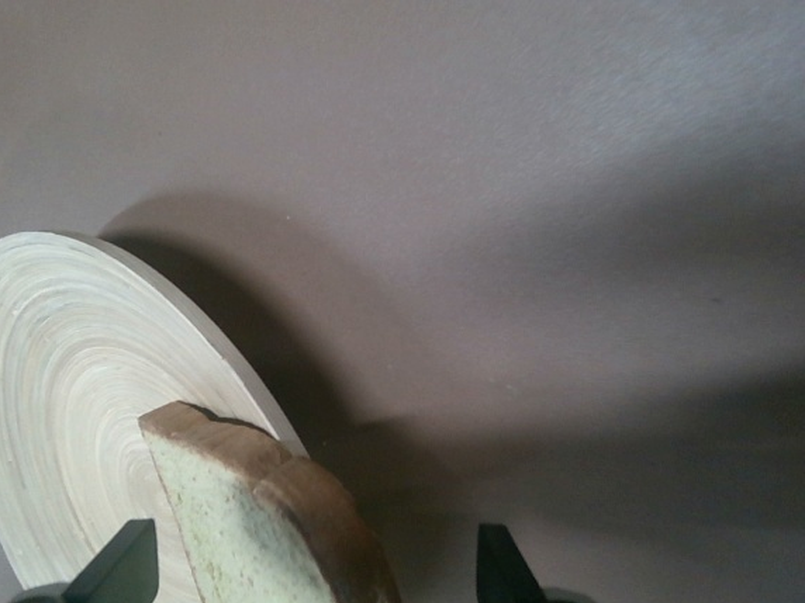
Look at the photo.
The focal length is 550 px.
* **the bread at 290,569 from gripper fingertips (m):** 0.014
